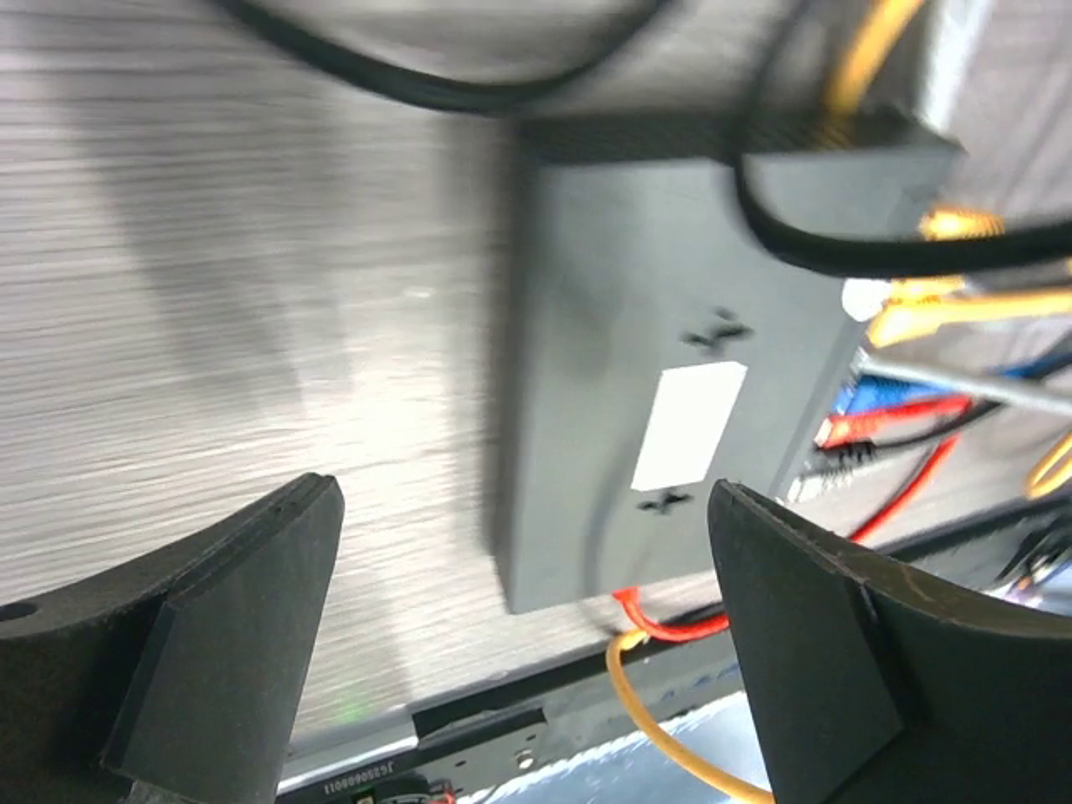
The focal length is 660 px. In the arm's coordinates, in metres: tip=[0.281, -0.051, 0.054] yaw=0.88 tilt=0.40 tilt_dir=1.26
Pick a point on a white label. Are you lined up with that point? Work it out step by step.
White label: pixel (694, 394)
Going straight down, the gripper lands at: (466, 375)
Gap right in the picture: about 0.054 m
Gap up in the picture: about -0.001 m
Picture right, in the arm's axes = (cos(yaw), sin(yaw)) = (cos(0.88), sin(0.88)) = (0.637, 0.771)
Picture up, in the arm's axes = (-sin(yaw), cos(yaw)) = (-0.771, 0.637)
Move = gap right * picture right + gap up * picture up = 0.054 * (0.637, 0.771) + (-0.001) * (-0.771, 0.637) = (0.035, 0.041) m
Goal = tip + move = (0.281, -0.051) + (0.035, 0.041) = (0.316, -0.010) m
Length of the move = sqrt(0.035^2 + 0.041^2) = 0.054 m
Lined up (within 0.02 m)? 0.054 >= 0.02, so no
